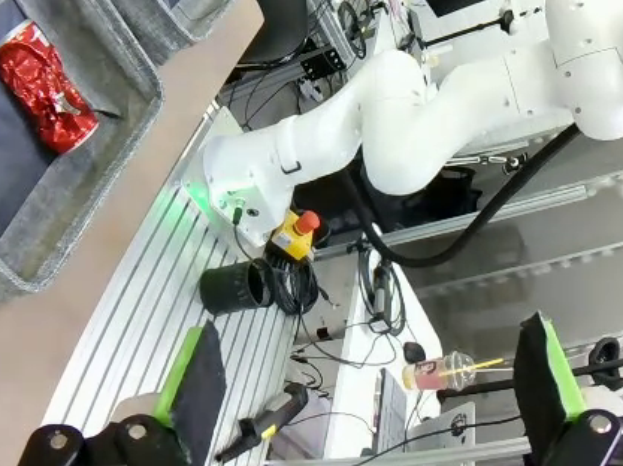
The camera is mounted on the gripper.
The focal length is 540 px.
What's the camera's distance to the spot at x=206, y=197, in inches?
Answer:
36.2 inches.
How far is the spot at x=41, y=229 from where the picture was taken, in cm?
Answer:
45.2 centimetres.
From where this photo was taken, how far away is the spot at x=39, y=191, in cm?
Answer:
46.0 centimetres.
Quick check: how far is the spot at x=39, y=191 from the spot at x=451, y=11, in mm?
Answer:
2687 millimetres.
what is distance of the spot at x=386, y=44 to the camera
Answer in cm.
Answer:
205.6 centimetres.
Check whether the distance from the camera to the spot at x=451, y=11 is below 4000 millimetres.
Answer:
Yes.
